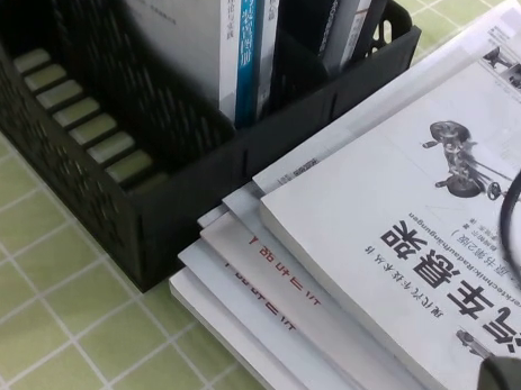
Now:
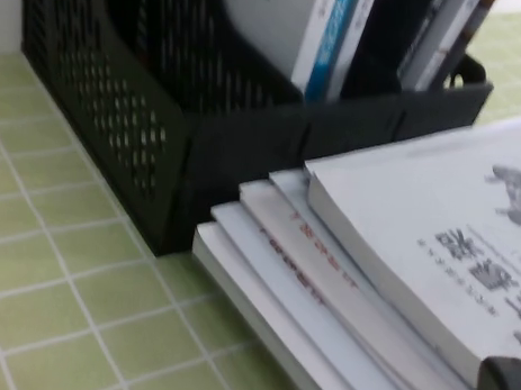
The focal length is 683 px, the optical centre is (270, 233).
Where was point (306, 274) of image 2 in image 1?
[273, 303]
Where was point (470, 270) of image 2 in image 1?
[415, 268]
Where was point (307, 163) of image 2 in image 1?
[255, 178]
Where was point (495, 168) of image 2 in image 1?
[432, 128]
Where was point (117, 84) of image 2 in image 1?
[59, 150]
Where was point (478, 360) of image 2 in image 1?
[427, 372]
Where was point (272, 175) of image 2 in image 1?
[225, 200]
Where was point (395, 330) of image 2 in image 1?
[358, 344]
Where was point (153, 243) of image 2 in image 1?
[135, 280]
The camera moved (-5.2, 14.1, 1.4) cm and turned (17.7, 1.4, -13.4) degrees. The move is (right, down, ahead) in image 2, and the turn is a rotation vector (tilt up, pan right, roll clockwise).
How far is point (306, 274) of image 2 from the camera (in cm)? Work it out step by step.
Same point in image 1: (273, 303)
Lens distortion: small
Without the rotation = (273, 303) rotated by (-17.7, -1.4, 13.4) degrees = (212, 525)
Disparity in y = 525 − 274 = 251 px
Pixels from centre = 525 − 233 = 292 px
Depth = (focal length × move down − pixels from centre × move ahead) ÷ disparity = (683 × 14.1 − 292 × 1.4) ÷ 251 = (9630.3 − 408.8) ÷ 251 = 9221.5 ÷ 251 = 36.7 cm
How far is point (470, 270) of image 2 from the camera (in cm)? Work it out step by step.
Same point in image 1: (415, 268)
Lens distortion: small
Without the rotation = (415, 268) rotated by (-17.7, -1.4, 13.4) degrees = (369, 522)
Disparity in y = 522 − 270 = 252 px
Pixels from centre = 522 − 233 = 289 px
Depth = (focal length × move down − pixels from centre × move ahead) ÷ disparity = (683 × 14.1 − 289 × 1.4) ÷ 252 = (9630.3 − 404.6) ÷ 252 = 9225.7 ÷ 252 = 36.6 cm
